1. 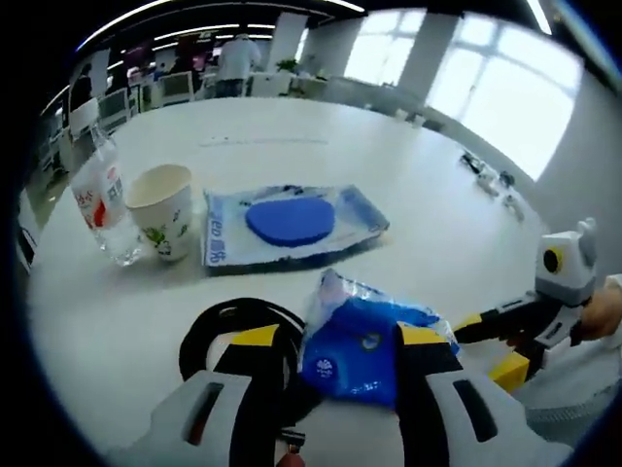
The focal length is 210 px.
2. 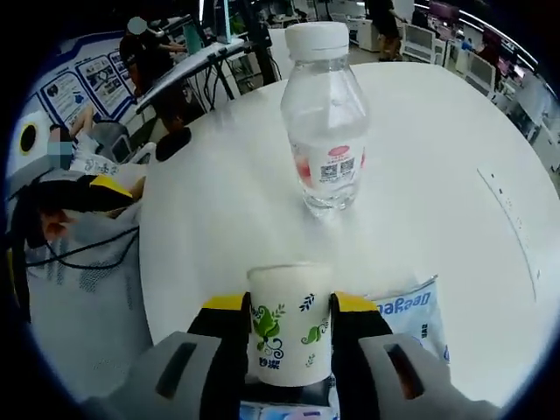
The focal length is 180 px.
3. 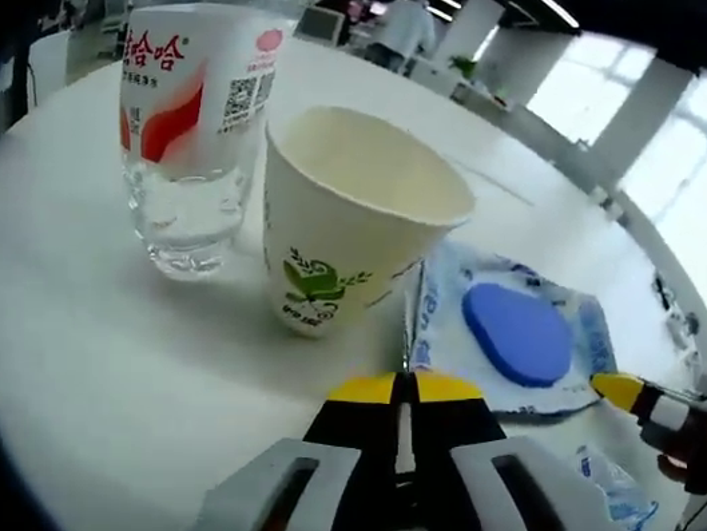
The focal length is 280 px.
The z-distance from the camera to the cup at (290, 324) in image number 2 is 9 centimeters.
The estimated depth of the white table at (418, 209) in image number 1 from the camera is 35 centimeters.
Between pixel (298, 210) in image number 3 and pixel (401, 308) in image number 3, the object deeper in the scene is pixel (401, 308) in image number 3.
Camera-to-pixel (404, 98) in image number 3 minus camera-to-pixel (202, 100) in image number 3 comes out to 45 centimeters.
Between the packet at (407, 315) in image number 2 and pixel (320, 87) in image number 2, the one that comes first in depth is pixel (320, 87) in image number 2.
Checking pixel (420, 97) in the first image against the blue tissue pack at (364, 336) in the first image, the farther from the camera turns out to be pixel (420, 97) in the first image.
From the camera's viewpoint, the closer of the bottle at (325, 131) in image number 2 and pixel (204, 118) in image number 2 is the bottle at (325, 131) in image number 2.
